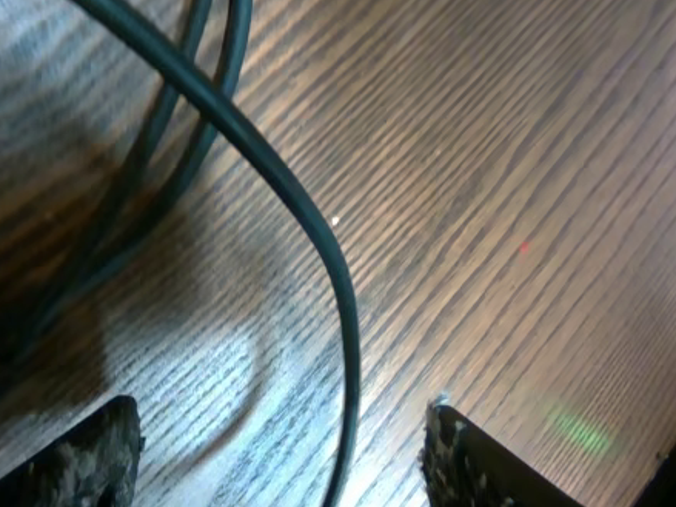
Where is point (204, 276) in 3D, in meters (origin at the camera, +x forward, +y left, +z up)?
(0.108, 0.030, -0.005)

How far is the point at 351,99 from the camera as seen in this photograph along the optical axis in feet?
0.390

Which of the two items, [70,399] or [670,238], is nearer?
[70,399]

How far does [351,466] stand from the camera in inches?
5.70

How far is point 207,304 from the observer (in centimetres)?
10.9

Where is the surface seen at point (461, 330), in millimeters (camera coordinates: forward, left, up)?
(158, -37, -24)

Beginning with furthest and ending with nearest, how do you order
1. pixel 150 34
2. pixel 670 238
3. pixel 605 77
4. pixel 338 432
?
pixel 670 238 > pixel 605 77 > pixel 338 432 > pixel 150 34

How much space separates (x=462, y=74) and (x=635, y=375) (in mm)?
163

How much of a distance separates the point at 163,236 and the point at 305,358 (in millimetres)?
49

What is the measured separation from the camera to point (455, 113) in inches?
5.42

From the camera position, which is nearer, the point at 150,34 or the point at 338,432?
the point at 150,34

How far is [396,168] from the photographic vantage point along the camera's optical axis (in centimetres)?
13.1

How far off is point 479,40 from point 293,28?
0.057 m

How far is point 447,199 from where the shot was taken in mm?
143

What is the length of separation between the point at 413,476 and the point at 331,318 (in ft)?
0.220

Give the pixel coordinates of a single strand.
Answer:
(336, 264)

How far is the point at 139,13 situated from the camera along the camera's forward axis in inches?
3.52

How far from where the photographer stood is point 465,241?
5.93 inches
